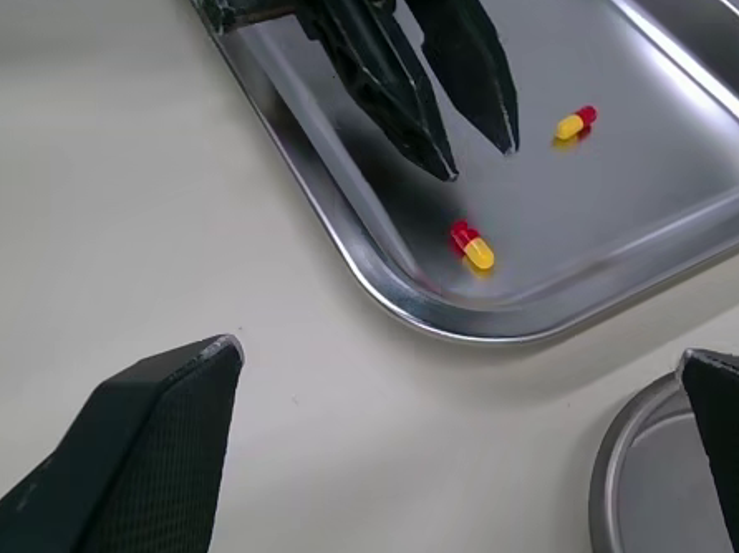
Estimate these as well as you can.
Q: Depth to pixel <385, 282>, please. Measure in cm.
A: Roughly 20.0 cm.
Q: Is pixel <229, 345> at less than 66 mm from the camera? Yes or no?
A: No
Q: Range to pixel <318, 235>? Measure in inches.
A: Pixel <318, 235> sits about 9.5 in away.
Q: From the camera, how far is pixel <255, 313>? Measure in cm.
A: I'd estimate 22.4 cm.
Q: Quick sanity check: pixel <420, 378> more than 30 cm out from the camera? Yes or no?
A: No
